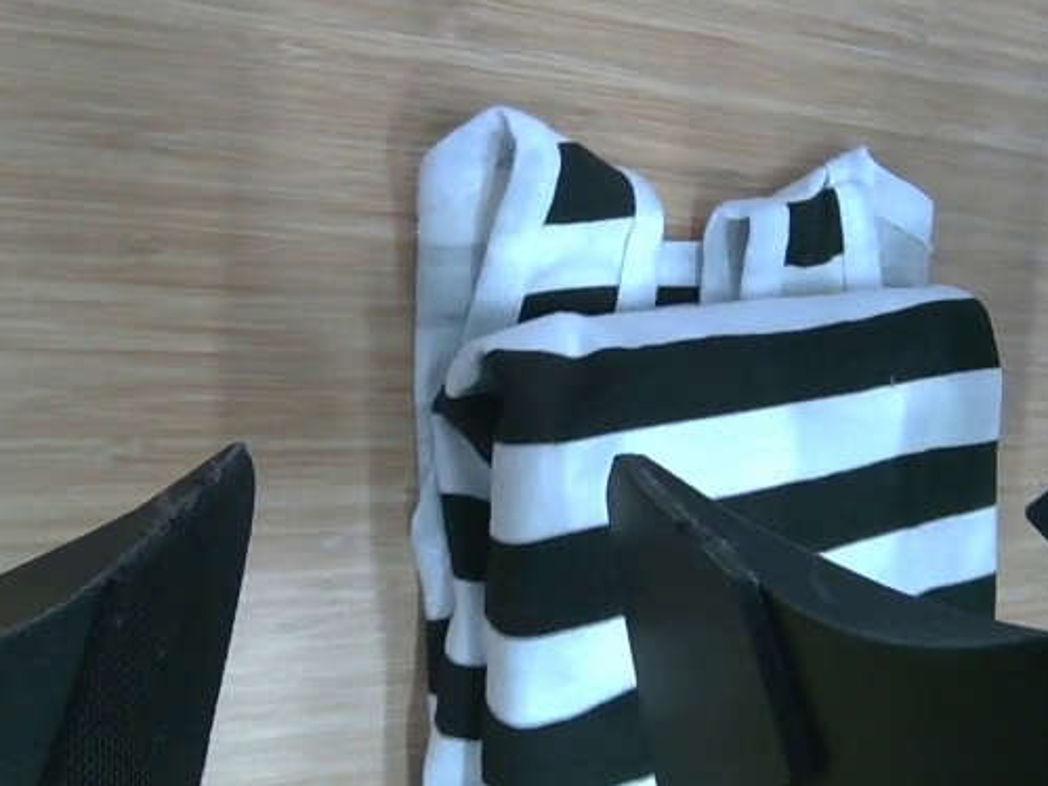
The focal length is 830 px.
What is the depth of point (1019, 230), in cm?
26.1
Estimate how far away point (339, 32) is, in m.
0.188
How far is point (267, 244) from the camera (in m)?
0.187
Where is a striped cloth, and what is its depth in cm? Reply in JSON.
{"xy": [834, 408], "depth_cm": 20.1}
